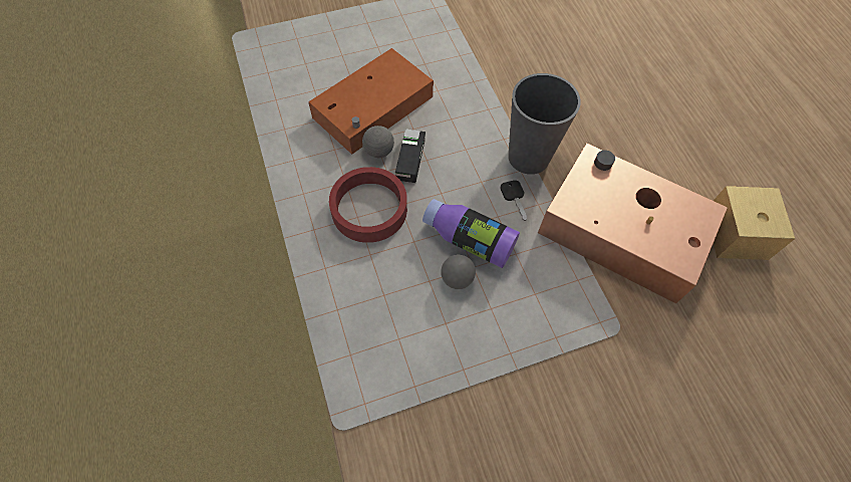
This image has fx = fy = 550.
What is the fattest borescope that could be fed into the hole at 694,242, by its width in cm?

1.3 cm.

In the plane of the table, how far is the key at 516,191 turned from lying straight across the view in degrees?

73°.

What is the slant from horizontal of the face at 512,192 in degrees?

0°.

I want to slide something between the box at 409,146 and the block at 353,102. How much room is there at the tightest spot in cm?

2.6 cm.

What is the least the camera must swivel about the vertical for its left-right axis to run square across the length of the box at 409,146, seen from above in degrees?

8°.

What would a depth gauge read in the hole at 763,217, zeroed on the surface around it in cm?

0.4 cm.

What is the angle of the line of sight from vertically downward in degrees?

29°.

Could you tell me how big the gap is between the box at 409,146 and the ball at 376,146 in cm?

0.9 cm.

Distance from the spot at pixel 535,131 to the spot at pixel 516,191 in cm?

9.2 cm.

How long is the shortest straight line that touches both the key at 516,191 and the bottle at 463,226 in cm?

3.7 cm.

